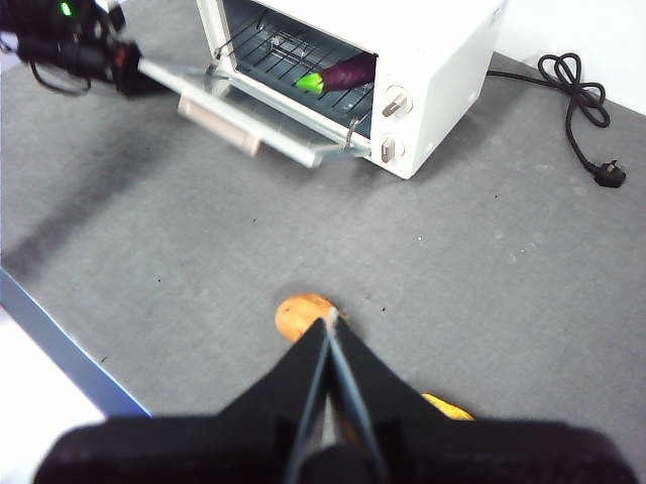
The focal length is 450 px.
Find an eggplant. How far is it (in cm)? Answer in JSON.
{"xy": [343, 74], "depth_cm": 58.4}
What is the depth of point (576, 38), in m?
0.701
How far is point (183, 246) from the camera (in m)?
0.599
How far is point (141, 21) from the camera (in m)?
0.851
